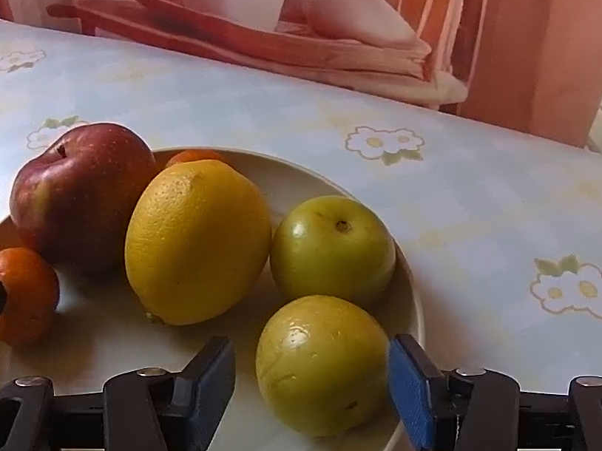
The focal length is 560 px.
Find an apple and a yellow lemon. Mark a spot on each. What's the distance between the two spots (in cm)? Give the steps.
Apple: pixel (72, 199), depth ≈ 20.2 cm
Yellow lemon: pixel (199, 232), depth ≈ 18.9 cm
Difference in the image plane ≈ 5.6 cm
Depth difference = 20.2 - 18.9 = 1.3 cm
Total distance = sqrt(difference in the image plane^2 + depth difference^2) = sqrt(5.6^2 + 1.3^2) = 5.7 cm
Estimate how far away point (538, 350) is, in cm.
21.9
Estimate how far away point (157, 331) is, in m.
0.22
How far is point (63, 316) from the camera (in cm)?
22.2
